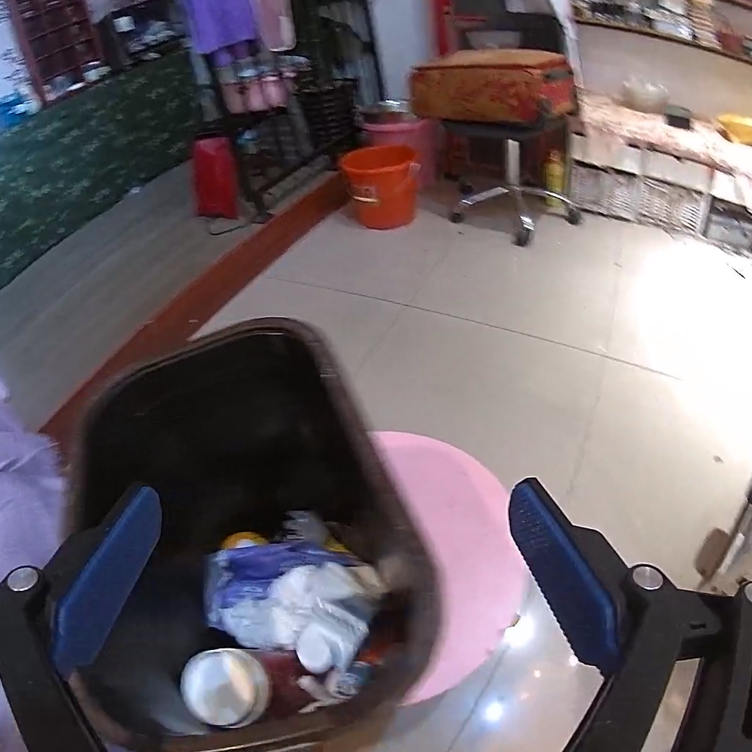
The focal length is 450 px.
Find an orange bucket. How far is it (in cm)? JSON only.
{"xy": [379, 184], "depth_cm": 147.5}
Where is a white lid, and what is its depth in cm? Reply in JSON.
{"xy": [224, 687], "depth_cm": 24.6}
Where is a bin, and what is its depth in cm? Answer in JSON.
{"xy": [226, 402], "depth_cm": 37.4}
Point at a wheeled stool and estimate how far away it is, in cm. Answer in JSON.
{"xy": [510, 184], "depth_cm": 145.6}
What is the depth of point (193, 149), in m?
1.55
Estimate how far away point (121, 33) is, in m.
1.89
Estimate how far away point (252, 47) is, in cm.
123.2
